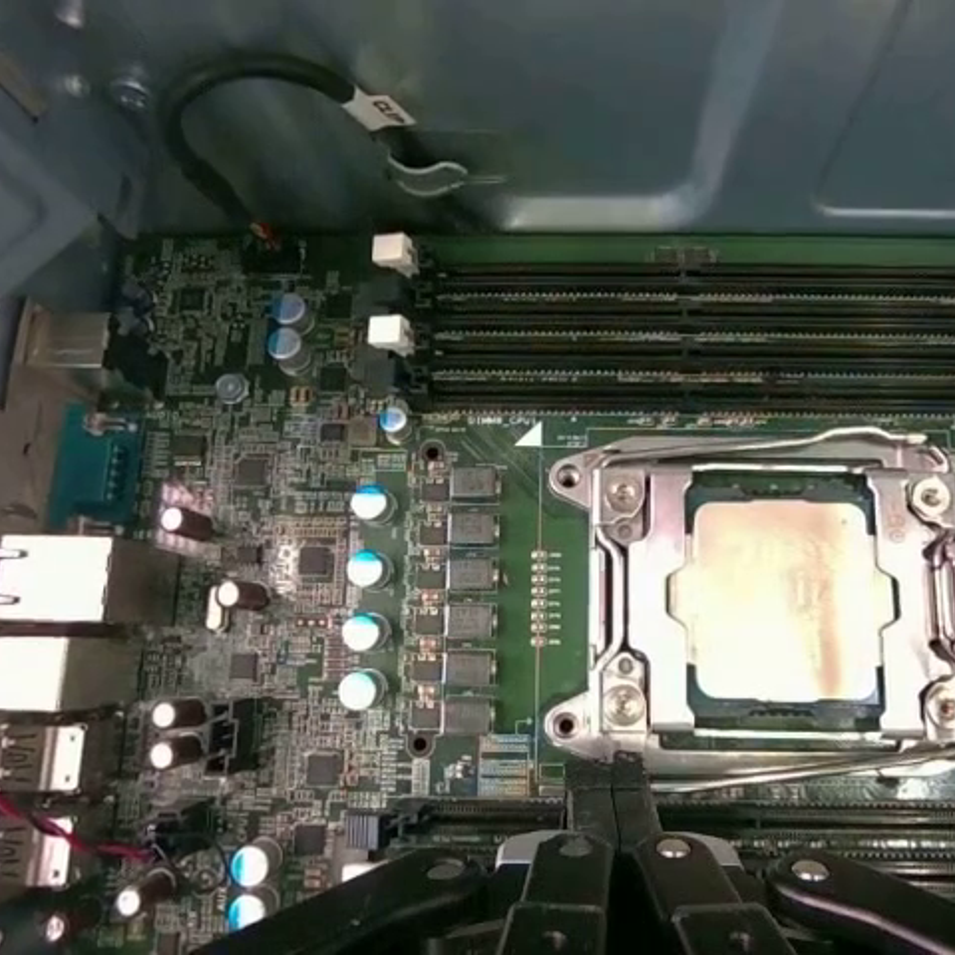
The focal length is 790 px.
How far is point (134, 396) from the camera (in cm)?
18.5
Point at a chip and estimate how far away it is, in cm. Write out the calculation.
Pixel: (472, 528)
Endpoints: (448, 529), (498, 529)
Size in pixels = 498 - 448 = 50 px
Real size: about 1.1 cm
Depth = focal length * real size / size in pixels = 790 * 1.1 / 50 = 17.4 cm
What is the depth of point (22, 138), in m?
0.13
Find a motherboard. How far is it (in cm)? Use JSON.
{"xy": [406, 482], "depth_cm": 18.5}
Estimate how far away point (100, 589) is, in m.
0.15
